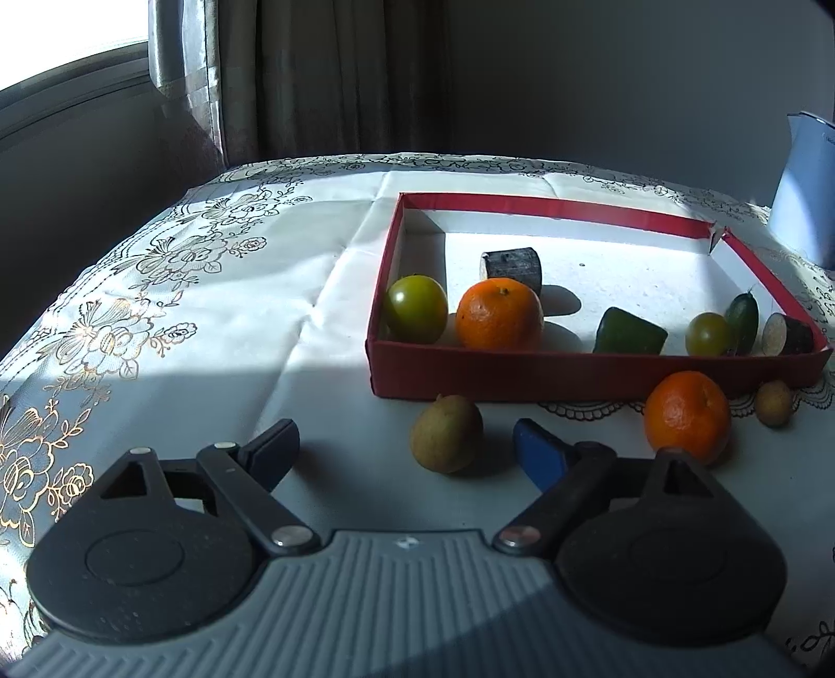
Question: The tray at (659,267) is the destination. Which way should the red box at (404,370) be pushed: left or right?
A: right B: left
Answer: A

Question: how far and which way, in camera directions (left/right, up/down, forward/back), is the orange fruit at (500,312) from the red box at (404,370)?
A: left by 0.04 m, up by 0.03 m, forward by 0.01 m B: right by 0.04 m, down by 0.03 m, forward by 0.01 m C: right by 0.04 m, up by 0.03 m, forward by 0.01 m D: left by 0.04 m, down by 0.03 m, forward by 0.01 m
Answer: C

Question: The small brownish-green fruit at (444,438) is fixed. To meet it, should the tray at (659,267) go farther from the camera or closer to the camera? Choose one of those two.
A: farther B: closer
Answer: B

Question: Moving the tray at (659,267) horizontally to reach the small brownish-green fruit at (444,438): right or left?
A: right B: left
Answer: B

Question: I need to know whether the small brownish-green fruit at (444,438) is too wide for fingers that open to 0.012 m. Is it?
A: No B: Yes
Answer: B

